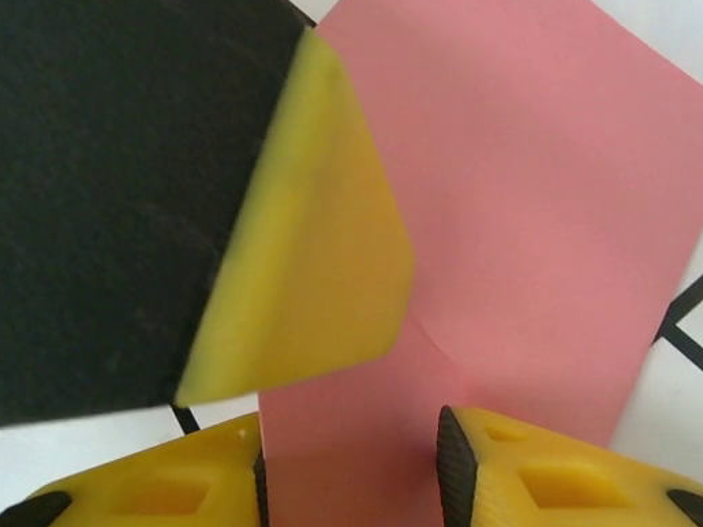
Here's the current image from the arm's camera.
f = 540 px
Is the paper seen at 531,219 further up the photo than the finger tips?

Yes

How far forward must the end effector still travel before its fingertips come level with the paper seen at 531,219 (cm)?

About 5.0 cm

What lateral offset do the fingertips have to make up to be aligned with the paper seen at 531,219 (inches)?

Right 1.6 in

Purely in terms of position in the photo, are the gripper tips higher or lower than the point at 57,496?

Higher

